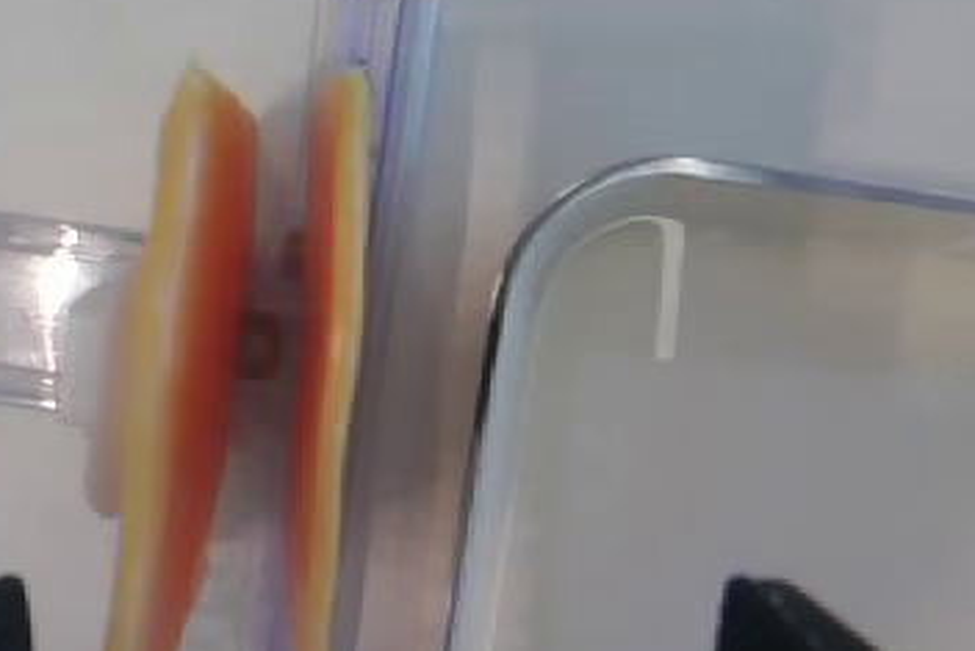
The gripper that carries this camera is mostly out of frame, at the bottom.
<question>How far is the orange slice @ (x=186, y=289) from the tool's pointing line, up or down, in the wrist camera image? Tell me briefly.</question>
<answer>Nudge it 0.017m up.</answer>
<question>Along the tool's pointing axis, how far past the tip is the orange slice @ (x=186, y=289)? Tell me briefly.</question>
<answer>0.043m in the pointing direction.</answer>
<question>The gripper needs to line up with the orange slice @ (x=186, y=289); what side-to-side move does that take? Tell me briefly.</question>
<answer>About 0.021m to the left.</answer>
